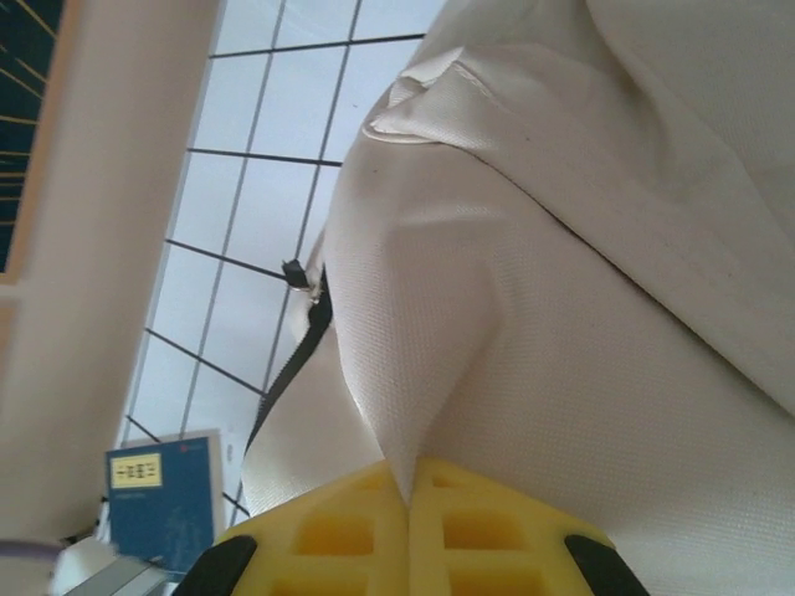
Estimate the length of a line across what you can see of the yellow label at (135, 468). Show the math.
Physical span ≈ 3.1 cm
Edges: (135, 456), (137, 486)
Apparent span = √((137 - 135)² + (486 - 456)²) = 30 px
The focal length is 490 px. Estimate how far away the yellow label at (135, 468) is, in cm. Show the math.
Distance = focal length · physical span / apparent span = 490 · 3.1 / 30 = 50.6 cm
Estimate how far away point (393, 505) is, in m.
0.07
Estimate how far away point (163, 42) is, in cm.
54.5
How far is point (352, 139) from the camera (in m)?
0.39
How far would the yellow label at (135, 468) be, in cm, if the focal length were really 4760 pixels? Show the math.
Distance = focal length · physical span / apparent span = 4760 · 3.1 / 30 = 491.9 cm
